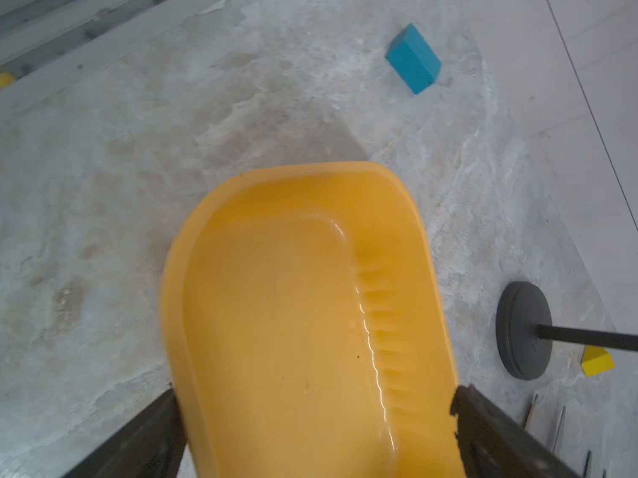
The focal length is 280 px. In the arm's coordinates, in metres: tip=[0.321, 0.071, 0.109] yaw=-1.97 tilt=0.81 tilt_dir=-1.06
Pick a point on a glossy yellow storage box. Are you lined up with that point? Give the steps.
Glossy yellow storage box: pixel (305, 329)
Going straight down, the gripper lands at: (243, 344)
Offset right in the image: about 0.042 m
Offset up in the image: about 0.005 m
Image right, in the arm's axes = (cos(yaw), sin(yaw)) = (cos(-1.97), sin(-1.97)) = (-0.389, -0.921)
Image up, in the arm's axes = (-sin(yaw), cos(yaw)) = (0.921, -0.389)
Move = offset right * image right + offset up * image up = 0.042 * (-0.389, -0.921) + 0.005 * (0.921, -0.389) = (-0.012, -0.041) m
New position = tip + move = (0.321, 0.071) + (-0.012, -0.041) = (0.309, 0.030) m
Distance to move = sqrt((-0.012)^2 + (-0.041)^2) = 0.043 m
Lined up (within 0.02 m)? 0.043 >= 0.02, so no
